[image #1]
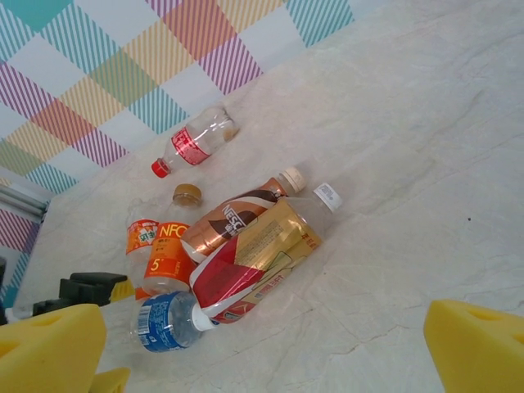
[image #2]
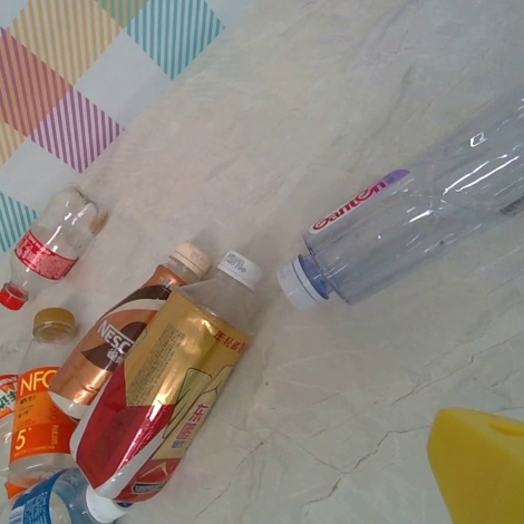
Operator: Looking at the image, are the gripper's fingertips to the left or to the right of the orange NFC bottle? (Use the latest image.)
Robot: Right
